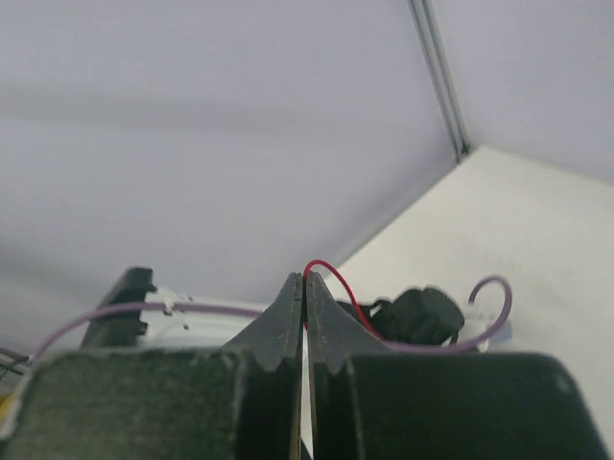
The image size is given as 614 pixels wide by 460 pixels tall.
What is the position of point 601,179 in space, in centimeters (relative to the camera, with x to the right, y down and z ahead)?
(53.1, -10.1, 67.1)

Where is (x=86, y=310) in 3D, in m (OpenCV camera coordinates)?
(-0.425, 0.146, 0.712)

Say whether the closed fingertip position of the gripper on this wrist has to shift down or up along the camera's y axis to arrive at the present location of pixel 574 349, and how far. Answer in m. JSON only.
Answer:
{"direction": "down", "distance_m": 0.142}

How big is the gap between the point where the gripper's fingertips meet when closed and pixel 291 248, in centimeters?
71.3

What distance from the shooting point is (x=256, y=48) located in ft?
2.08

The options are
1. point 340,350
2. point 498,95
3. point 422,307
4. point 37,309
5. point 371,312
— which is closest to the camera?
point 340,350

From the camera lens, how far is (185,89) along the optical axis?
2.015 feet

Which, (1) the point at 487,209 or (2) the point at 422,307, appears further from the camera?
(1) the point at 487,209

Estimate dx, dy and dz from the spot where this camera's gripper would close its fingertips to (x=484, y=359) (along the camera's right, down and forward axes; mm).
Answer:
(17, -6, -116)

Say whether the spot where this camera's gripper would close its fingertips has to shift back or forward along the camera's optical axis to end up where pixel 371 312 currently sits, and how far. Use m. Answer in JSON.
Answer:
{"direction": "forward", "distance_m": 0.317}

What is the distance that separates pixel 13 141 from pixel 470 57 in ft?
2.63

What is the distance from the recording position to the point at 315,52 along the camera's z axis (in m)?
0.68

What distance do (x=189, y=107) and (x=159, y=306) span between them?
0.40 m

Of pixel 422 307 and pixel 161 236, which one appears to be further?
pixel 161 236

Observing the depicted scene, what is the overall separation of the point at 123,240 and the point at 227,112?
0.985 feet

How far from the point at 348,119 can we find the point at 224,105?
261 mm

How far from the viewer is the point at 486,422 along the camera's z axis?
0.097ft

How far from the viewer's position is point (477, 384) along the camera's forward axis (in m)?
0.03

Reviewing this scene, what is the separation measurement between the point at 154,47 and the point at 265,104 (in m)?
0.20

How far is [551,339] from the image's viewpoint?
54.1 cm

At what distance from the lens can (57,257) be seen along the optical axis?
0.65 m

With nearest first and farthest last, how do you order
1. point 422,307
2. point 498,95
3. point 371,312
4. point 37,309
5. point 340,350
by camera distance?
1. point 340,350
2. point 422,307
3. point 371,312
4. point 37,309
5. point 498,95

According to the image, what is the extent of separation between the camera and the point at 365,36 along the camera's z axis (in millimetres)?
709

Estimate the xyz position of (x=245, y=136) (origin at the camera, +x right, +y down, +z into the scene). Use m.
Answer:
(-0.117, -0.183, 0.695)

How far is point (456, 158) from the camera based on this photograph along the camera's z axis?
0.95 m

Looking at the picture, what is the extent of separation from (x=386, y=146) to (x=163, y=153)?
0.48 meters

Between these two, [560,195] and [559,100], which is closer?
[559,100]
